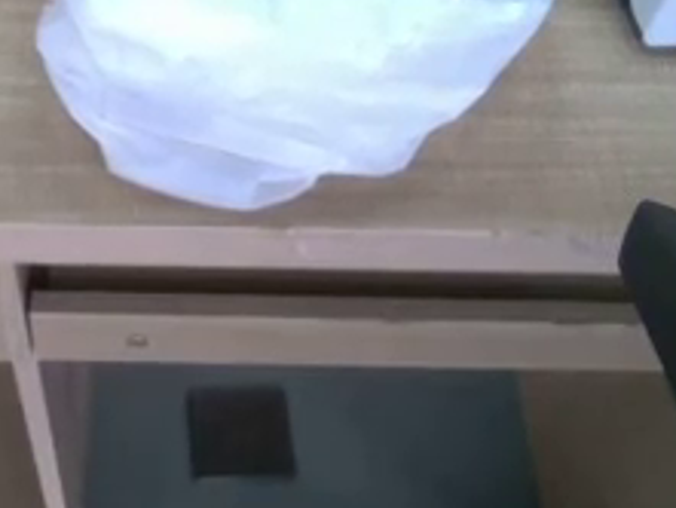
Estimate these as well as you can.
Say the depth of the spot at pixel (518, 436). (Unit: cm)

Roughly 120.7 centimeters.

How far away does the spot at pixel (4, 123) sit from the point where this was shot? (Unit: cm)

Roughly 43.0 centimeters.

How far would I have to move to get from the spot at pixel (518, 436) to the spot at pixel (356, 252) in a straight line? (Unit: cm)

Roughly 81.7 centimeters in a straight line.

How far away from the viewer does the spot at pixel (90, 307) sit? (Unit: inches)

Close to 19.7 inches.

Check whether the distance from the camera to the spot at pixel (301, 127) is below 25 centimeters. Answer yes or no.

no

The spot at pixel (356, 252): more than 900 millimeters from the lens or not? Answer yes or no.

no

